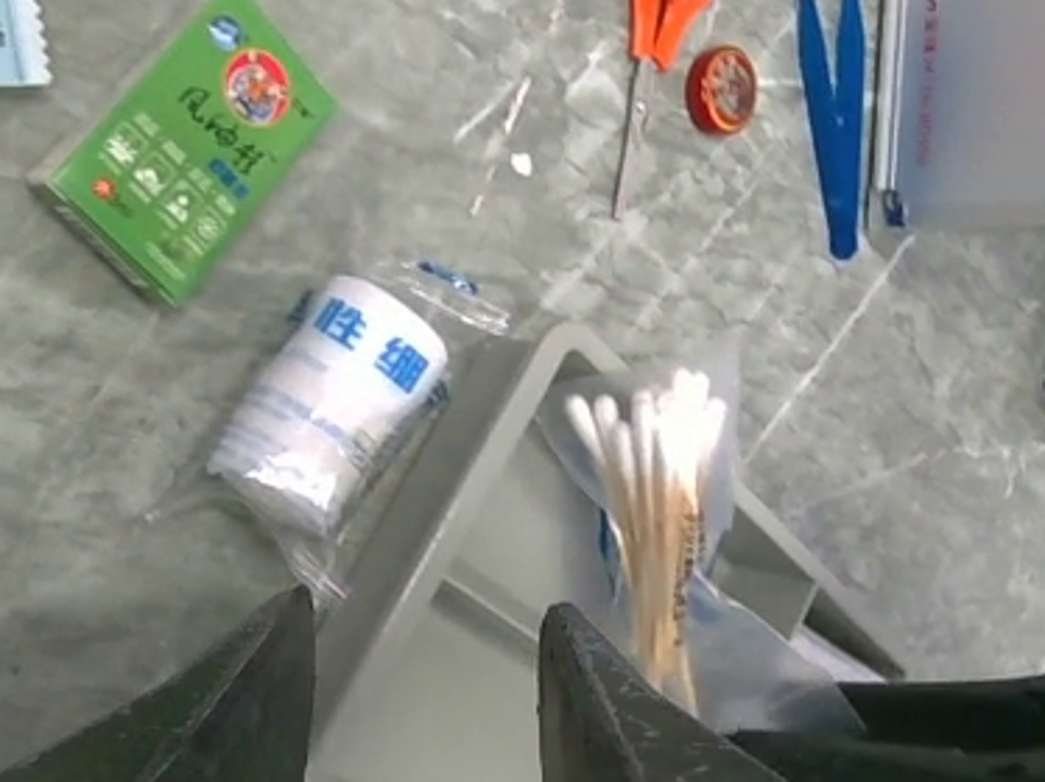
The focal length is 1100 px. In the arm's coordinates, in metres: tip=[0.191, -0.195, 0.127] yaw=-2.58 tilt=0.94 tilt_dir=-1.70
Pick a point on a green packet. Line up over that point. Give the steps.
Green packet: at (208, 124)
Going straight down, the gripper lands at: (85, 486)
Gap right in the picture: about 0.022 m
Gap up in the picture: about 0.075 m
Picture right, in the arm's axes = (cos(yaw), sin(yaw)) = (cos(-2.58), sin(-2.58)) = (-0.846, -0.533)
Picture up, in the arm's axes = (-sin(yaw), cos(yaw)) = (0.533, -0.846)
Move = gap right * picture right + gap up * picture up = 0.022 * (-0.846, -0.533) + 0.075 * (0.533, -0.846) = (0.021, -0.075) m
New position = tip + move = (0.191, -0.195) + (0.021, -0.075) = (0.212, -0.270) m
Length of the move = sqrt(0.021^2 + (-0.075)^2) = 0.078 m
Already lined up (within 0.02 m)? 0.078 >= 0.02, so no
